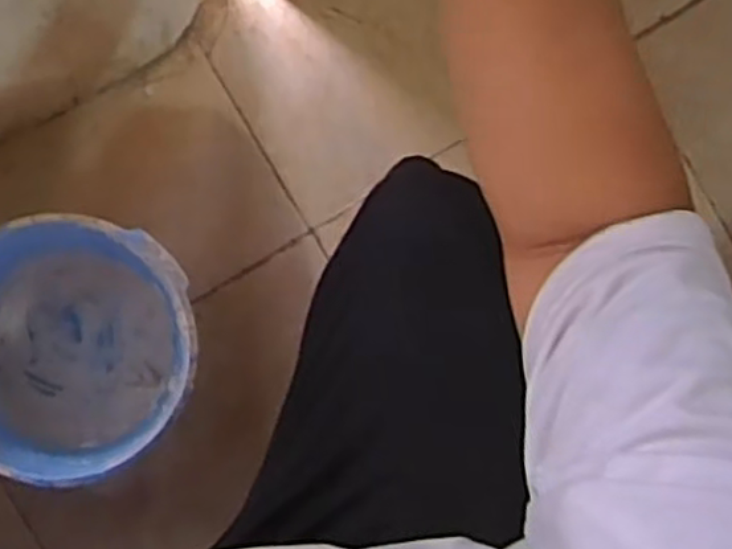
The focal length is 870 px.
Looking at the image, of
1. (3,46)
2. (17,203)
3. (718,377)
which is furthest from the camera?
(17,203)

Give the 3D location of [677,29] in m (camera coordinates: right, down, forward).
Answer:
(0.353, -0.281, 1.072)

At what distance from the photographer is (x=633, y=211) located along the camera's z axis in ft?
1.35

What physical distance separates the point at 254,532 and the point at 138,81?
0.51m

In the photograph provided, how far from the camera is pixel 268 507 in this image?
608 millimetres

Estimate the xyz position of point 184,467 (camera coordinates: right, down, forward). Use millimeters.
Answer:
(-190, 202, 887)

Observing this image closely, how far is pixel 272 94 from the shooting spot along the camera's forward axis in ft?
3.00

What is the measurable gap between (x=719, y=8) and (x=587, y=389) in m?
0.83

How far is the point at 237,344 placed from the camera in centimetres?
90.9

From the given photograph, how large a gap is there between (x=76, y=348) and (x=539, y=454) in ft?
1.96

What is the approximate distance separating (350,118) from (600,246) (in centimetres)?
55.3

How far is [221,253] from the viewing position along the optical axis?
3.001ft

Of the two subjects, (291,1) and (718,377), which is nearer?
(718,377)

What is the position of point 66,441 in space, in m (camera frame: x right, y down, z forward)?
(-0.304, 0.169, 0.848)

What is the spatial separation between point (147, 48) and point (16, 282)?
0.883ft

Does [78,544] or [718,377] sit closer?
[718,377]

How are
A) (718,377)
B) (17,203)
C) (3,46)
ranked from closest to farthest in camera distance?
1. (718,377)
2. (3,46)
3. (17,203)

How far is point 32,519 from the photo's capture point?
2.802 ft

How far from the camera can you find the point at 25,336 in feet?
2.79

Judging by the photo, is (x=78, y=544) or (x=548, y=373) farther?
(x=78, y=544)

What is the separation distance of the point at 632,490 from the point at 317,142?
652mm

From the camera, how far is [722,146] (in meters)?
1.10

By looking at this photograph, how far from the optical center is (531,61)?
393 millimetres
